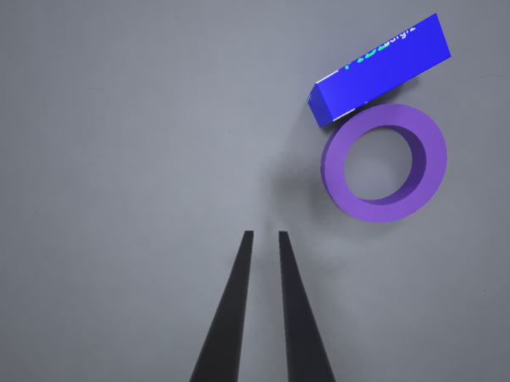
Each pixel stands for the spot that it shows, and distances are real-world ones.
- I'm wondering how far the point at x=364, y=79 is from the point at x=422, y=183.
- 11.8 cm
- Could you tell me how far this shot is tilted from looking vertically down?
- 12°
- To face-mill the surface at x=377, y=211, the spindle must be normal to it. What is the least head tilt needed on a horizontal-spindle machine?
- 90°
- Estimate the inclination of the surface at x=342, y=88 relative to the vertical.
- 90°
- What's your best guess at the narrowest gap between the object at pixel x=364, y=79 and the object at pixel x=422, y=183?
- 0.5 cm
